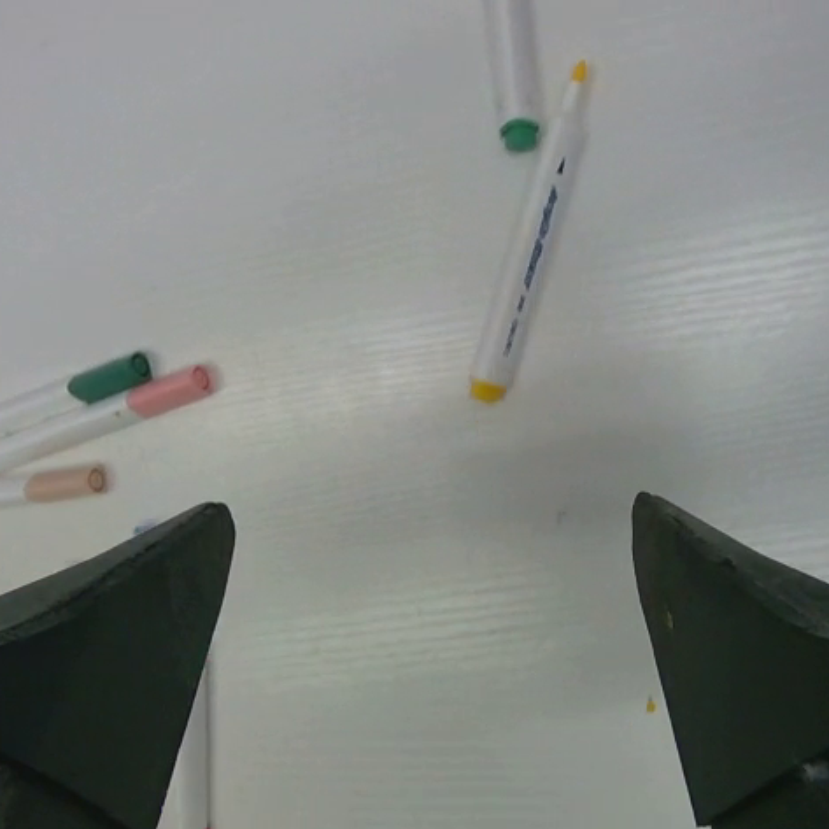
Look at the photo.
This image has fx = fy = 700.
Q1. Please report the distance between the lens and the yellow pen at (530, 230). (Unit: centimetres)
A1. 22.7

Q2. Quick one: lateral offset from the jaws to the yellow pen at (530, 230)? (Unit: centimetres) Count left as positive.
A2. -3.1

